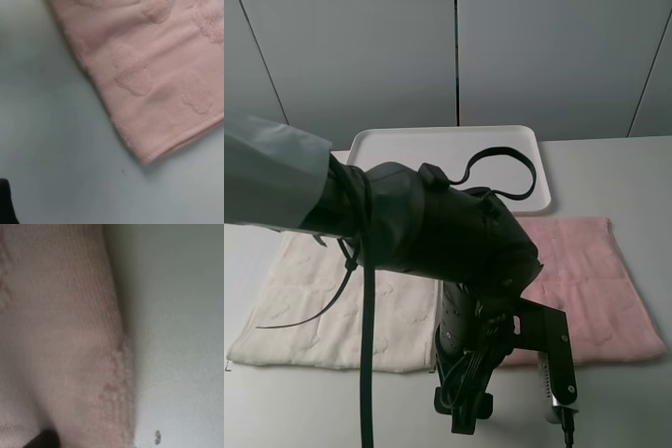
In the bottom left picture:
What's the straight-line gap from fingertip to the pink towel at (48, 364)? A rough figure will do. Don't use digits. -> six centimetres
